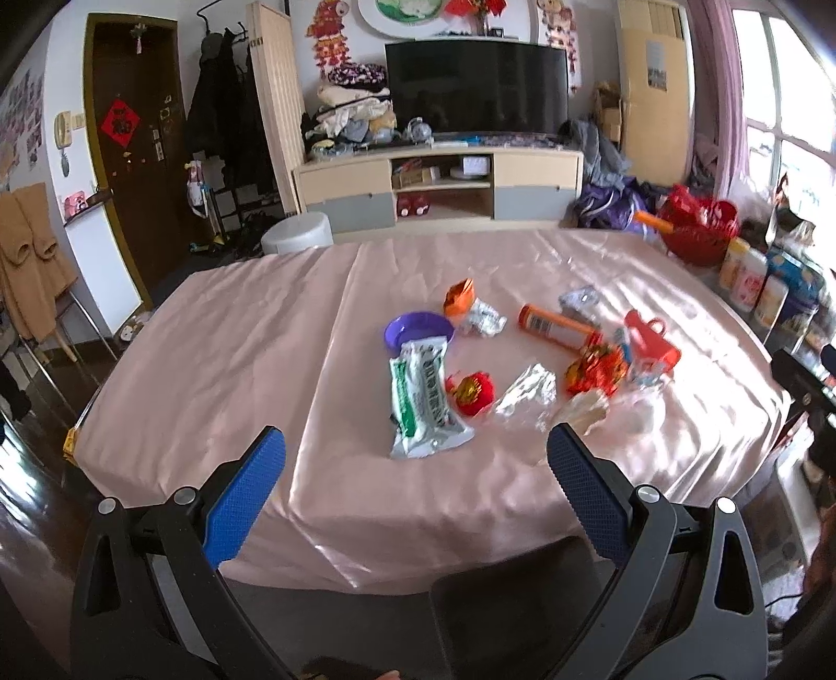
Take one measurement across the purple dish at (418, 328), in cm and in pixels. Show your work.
True size ≈ 7.8 cm
Opposite edges: (383, 340), (448, 320)
Apparent size = √((448 - 383)² + (340 - 320)²) = 68 px
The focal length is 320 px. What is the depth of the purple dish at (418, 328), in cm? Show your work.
Depth = focal length × true size / apparent size = 320 × 7.8 / 68 = 36.7 cm
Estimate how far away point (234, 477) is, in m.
0.07
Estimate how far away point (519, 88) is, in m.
1.42
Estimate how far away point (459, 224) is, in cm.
159.8
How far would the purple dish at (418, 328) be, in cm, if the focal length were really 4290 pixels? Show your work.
Depth = focal length × true size / apparent size = 4290 × 7.8 / 68 = 492.1 cm
